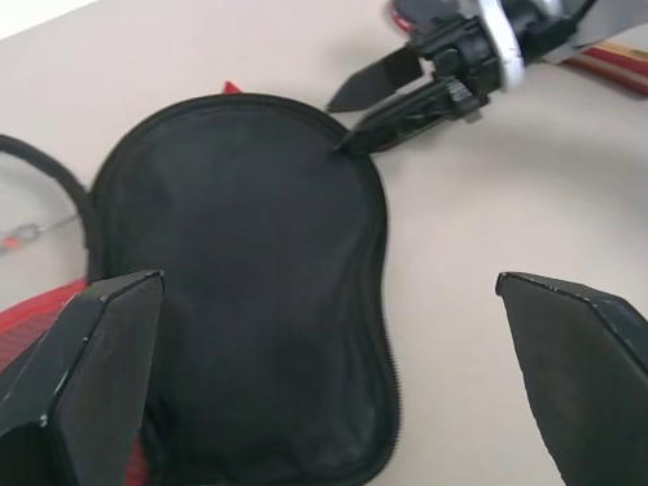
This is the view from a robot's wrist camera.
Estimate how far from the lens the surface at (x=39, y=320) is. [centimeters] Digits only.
22.3
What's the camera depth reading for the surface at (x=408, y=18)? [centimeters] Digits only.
37.6
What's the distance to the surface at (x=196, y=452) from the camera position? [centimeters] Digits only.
21.1
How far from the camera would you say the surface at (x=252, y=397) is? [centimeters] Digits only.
22.7
